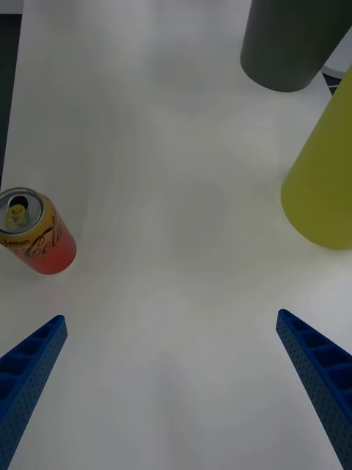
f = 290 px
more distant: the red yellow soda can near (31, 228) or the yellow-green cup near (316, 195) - the yellow-green cup
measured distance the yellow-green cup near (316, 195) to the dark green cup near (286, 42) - 28.8 cm
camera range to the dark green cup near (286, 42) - 47.3 cm
